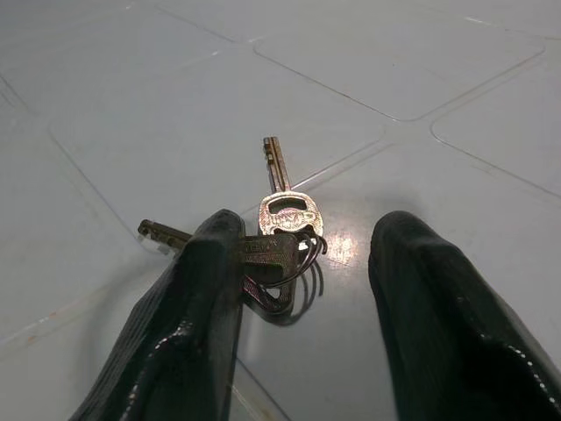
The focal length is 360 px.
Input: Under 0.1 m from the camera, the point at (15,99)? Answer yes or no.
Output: No.
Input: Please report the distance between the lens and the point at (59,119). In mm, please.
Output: 161 mm, roughly.
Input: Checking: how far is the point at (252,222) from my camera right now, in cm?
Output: It's roughly 11.7 cm from the lens.
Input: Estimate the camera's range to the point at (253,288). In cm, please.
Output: About 9.9 cm from the camera.
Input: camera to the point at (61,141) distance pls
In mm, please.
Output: The camera is 150 mm from the point at (61,141).
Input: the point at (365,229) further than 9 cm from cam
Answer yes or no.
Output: Yes.
